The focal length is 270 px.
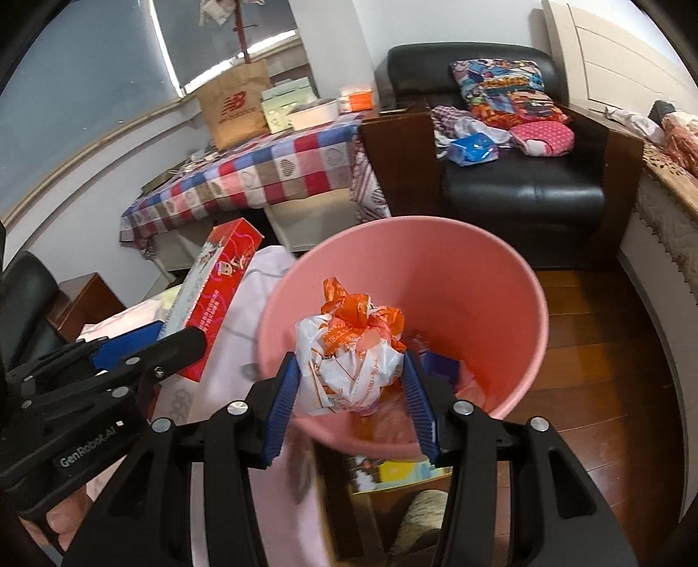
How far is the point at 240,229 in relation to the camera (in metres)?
0.16

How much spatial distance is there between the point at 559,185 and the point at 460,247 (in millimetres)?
621

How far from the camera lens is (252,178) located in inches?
31.06

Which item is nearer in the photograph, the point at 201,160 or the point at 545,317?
the point at 545,317

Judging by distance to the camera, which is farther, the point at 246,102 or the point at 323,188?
the point at 246,102

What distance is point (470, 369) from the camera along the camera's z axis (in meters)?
0.31

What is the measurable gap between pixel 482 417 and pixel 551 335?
0.77 m

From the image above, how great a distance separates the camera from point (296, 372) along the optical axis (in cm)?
11.3

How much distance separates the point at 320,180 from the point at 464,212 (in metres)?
0.43

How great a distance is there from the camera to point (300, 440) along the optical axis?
0.22 metres

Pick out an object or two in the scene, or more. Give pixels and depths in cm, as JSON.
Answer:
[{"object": "pink bin", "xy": [480, 279], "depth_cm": 24.9}]

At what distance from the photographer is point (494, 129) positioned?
0.69 meters

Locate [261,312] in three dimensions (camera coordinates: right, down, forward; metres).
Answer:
(-0.092, 0.026, 0.269)

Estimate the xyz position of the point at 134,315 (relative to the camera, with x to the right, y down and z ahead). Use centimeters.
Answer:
(-34.4, 4.5, 32.6)

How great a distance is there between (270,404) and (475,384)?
0.893ft

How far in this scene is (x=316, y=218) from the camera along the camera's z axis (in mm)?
937

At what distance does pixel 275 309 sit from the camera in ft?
0.74

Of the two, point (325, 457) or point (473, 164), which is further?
point (473, 164)
